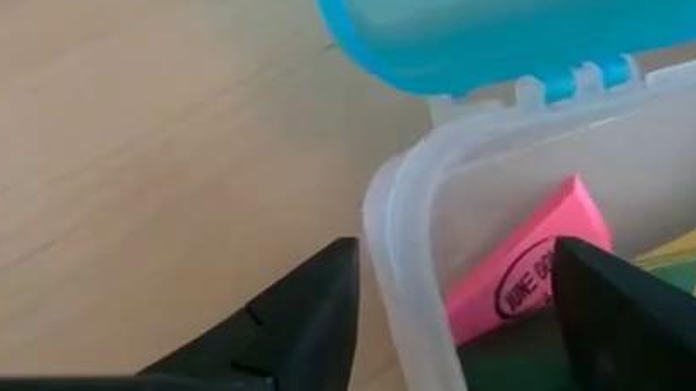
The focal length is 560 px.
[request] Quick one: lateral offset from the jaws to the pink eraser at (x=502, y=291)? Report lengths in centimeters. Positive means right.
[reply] 1.3
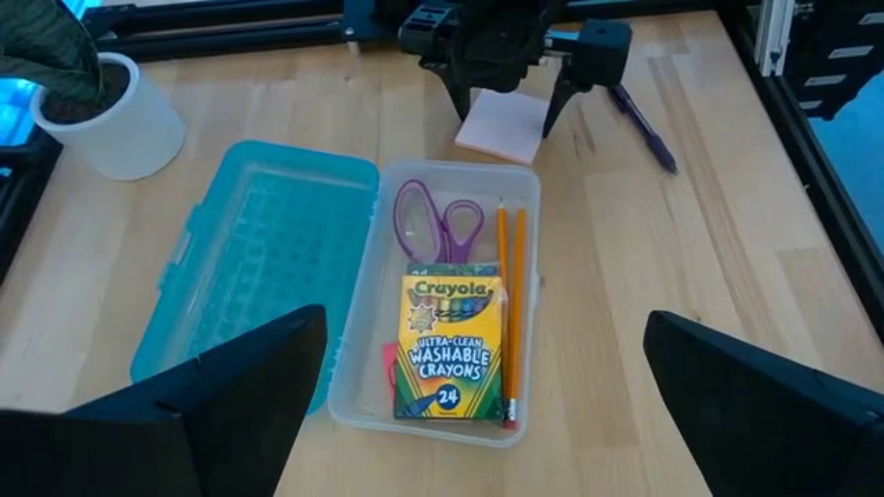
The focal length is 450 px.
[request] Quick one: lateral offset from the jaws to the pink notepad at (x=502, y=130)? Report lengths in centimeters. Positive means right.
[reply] 4.3
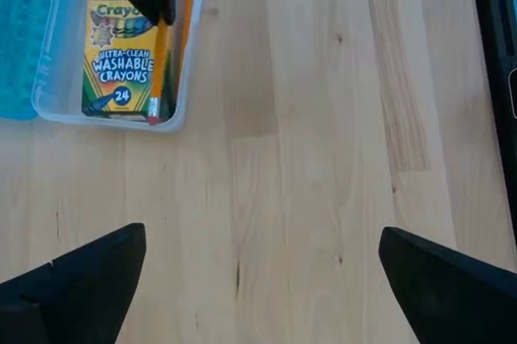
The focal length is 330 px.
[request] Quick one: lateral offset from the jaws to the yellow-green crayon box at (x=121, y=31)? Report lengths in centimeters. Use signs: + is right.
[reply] -10.3
